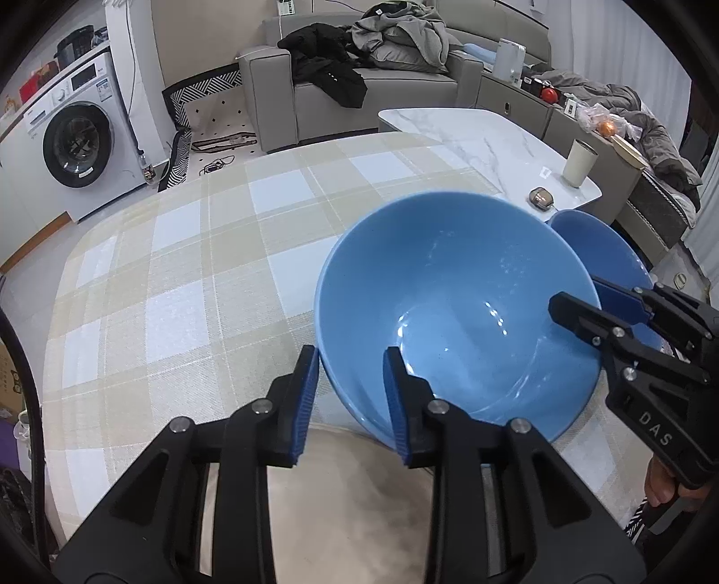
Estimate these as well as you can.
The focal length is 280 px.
the camera and pixel (242,432) less than 10 cm apart?
A. No
B. Yes
B. Yes
How far from pixel (166,329) is pixel (164,242)?
A. 9.0 cm
B. 17.2 cm
B. 17.2 cm
is pixel (164,242) further away than 30 cm from cam
A. No
B. Yes
B. Yes
Please compute the straight-line distance between pixel (163,240) and pixel (450,439).
A. 23.6 cm
B. 46.6 cm
B. 46.6 cm
I want to know how far pixel (163,240) is from the camera.
A. 17.3 cm
B. 78.8 cm
C. 36.9 cm
D. 8.1 cm
C. 36.9 cm
How far away from the viewer does pixel (461,489) sit?
A. 1.8 cm
B. 2.9 cm
C. 4.8 cm
C. 4.8 cm
Depth to pixel (360,152), please.
A. 98.1 cm
B. 51.2 cm
B. 51.2 cm
